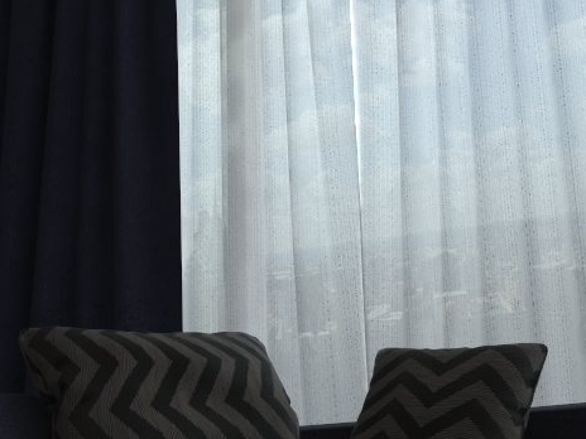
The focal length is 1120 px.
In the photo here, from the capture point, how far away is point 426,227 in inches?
129

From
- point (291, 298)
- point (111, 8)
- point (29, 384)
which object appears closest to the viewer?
point (291, 298)

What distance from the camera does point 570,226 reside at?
302cm

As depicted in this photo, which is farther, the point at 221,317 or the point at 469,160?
the point at 221,317

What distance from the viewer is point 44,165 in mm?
3848

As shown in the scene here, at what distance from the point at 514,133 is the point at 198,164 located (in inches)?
42.1

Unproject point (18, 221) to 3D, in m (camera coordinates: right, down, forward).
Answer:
(-0.91, 0.00, 3.89)

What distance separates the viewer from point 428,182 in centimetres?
330

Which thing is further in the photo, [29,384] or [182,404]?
[29,384]

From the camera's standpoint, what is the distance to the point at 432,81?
11.1ft

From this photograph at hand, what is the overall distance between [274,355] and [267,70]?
2.95 ft

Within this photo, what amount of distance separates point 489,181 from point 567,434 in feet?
3.29

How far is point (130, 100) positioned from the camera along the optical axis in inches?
149

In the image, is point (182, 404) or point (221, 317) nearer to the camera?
point (182, 404)

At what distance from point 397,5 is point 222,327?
44.7 inches

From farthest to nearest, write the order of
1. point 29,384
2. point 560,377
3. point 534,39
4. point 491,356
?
point 29,384 → point 534,39 → point 560,377 → point 491,356

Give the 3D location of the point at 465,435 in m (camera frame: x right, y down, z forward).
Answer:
(0.34, 0.42, 2.24)

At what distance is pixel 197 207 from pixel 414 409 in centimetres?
148

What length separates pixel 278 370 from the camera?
341cm

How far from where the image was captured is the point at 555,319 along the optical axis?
3050 millimetres

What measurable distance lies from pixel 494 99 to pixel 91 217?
4.56 feet

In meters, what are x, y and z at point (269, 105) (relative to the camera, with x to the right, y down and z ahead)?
(-0.08, -0.36, 3.58)

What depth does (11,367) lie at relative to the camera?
12.5ft
